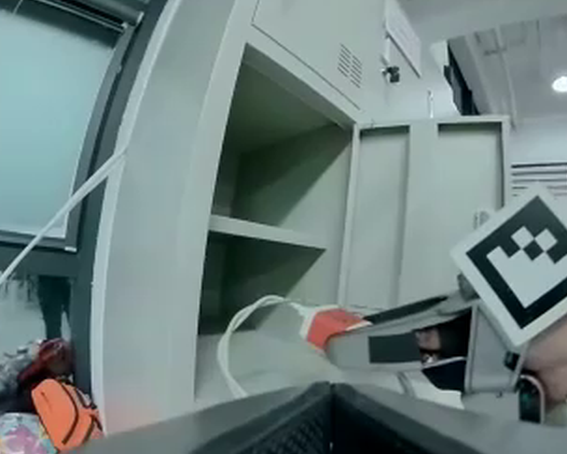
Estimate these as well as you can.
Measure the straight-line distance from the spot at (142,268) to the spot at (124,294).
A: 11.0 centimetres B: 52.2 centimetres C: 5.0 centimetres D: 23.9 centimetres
A
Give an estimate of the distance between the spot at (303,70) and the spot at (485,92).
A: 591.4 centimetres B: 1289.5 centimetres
A
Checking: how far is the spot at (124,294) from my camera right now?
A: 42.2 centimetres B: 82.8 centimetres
A
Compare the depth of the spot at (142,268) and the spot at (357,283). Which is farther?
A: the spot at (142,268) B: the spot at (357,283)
B
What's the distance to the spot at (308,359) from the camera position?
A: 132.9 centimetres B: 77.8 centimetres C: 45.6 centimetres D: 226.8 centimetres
C
